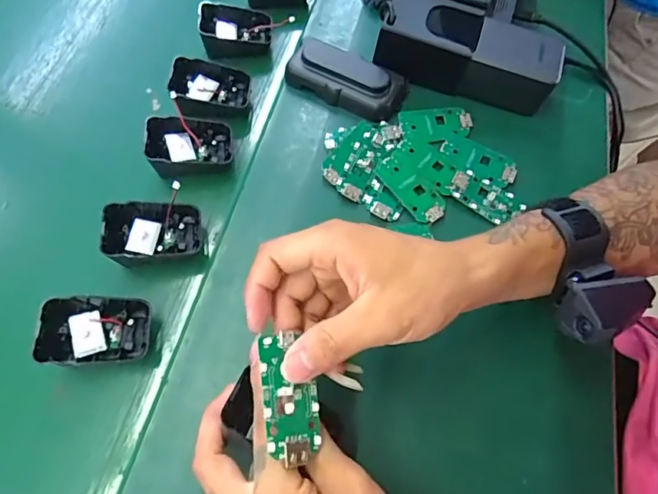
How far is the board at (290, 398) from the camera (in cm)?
25.7
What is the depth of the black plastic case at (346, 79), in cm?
44.0
